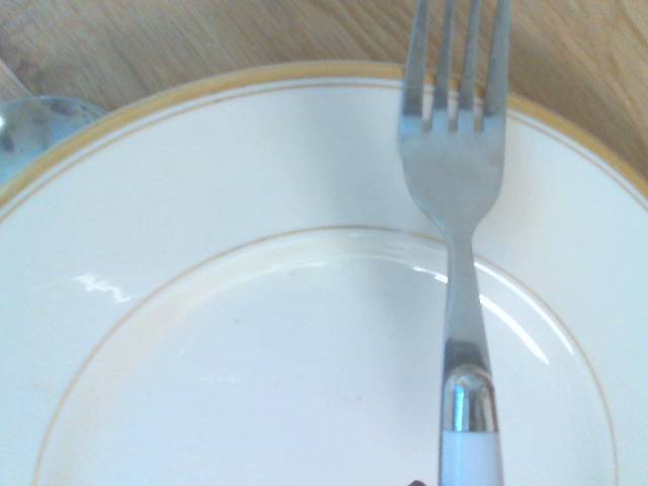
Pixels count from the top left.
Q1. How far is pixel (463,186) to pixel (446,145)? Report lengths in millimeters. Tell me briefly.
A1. Roughly 12 mm.

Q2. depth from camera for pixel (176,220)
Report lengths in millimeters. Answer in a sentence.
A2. The camera is 156 mm from pixel (176,220).

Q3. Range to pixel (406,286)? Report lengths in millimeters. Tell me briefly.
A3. Looks like 177 mm.

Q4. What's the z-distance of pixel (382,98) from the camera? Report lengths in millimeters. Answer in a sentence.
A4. The depth is 156 mm.

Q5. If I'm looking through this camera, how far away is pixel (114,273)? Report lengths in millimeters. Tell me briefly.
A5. Estimated at 155 mm.

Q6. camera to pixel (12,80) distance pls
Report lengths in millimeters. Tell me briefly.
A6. Roughly 160 mm.

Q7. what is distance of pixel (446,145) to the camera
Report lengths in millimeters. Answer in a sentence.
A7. It's roughly 160 mm from the lens.

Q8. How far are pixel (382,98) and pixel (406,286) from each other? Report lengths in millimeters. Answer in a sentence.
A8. I get 54 mm.

